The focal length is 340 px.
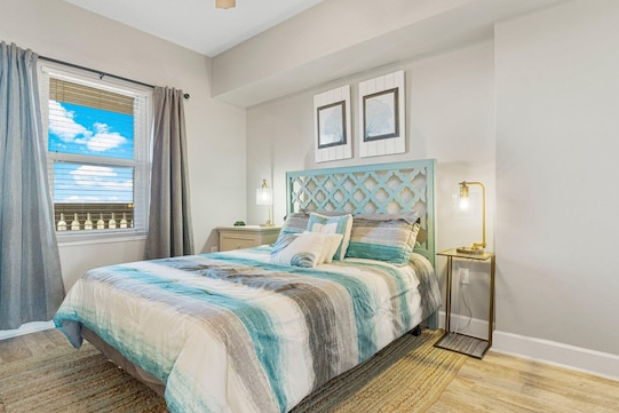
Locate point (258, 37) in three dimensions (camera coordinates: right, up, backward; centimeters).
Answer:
(-54, 177, -355)

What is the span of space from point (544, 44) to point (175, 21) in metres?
3.10

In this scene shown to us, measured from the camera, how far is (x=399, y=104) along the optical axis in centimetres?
311

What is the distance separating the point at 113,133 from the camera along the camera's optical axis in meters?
3.36

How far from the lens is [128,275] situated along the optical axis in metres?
2.03

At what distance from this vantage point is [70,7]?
296 centimetres

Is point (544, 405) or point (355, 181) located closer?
point (544, 405)

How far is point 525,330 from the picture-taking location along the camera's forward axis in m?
2.41

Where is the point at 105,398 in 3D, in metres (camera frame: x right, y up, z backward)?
(-1.10, -1.03, -1.82)

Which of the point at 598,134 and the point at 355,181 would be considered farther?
the point at 355,181

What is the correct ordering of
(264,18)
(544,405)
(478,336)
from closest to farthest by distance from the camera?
(544,405) < (478,336) < (264,18)

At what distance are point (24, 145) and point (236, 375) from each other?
264cm

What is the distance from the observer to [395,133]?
3.14 m

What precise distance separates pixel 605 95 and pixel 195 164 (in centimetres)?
360

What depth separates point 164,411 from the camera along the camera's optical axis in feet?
5.61

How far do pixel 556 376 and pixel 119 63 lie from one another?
4.30m

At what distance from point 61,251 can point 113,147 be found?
43.3 inches

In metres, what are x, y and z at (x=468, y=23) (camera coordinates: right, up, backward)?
(1.14, 1.32, -2.50)

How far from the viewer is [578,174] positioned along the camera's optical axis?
2223mm

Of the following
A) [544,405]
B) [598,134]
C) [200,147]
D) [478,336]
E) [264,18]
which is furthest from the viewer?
[200,147]

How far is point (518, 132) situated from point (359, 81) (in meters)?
1.53

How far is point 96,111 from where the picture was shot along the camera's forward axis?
323cm

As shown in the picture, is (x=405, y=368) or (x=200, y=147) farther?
(x=200, y=147)
